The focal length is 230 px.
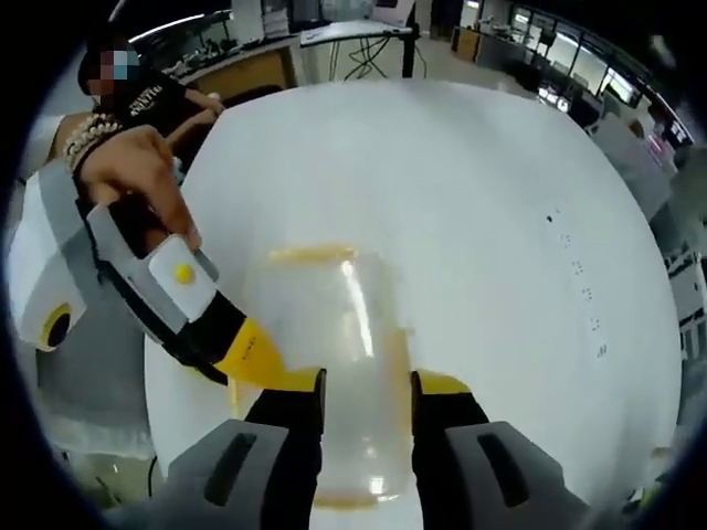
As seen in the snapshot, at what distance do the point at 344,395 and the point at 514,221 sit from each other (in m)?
0.291

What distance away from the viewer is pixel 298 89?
1.470ft

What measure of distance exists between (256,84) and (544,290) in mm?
2023

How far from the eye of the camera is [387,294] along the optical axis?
225 mm

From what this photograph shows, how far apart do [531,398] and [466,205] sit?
0.799 ft

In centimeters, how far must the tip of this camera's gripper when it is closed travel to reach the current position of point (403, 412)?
9.2

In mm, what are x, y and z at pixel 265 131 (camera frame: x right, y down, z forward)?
(-182, -258, 359)

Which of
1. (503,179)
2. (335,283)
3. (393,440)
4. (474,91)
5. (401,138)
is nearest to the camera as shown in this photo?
(393,440)

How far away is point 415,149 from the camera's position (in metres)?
0.318

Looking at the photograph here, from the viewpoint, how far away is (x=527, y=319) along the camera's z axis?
208mm

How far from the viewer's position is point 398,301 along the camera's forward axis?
22.2 centimetres

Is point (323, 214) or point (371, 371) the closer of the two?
point (371, 371)

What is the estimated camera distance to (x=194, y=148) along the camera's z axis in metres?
0.572

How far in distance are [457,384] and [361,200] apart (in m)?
0.232

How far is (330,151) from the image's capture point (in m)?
0.318

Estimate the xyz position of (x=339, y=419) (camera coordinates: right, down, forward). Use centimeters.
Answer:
(-2.0, 13.3, 17.6)

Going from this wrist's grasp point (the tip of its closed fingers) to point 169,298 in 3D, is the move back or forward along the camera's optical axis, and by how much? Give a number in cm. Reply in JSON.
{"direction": "back", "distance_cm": 6.4}

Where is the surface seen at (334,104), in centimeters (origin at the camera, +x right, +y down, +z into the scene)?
(-5.8, -33.9, 39.3)

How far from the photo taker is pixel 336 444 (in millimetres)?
165

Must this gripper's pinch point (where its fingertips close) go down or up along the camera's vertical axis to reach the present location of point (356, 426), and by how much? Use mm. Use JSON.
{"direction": "down", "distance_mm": 84}

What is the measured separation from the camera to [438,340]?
20.5 cm

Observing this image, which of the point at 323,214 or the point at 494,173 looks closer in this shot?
the point at 323,214

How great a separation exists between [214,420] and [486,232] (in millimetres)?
374

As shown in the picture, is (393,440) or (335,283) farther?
(335,283)

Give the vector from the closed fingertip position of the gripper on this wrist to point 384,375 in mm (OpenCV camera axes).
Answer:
(9, 40, 65)

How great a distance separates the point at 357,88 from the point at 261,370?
579 mm

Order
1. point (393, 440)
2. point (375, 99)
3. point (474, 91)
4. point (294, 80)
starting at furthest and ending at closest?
point (294, 80) → point (474, 91) → point (375, 99) → point (393, 440)
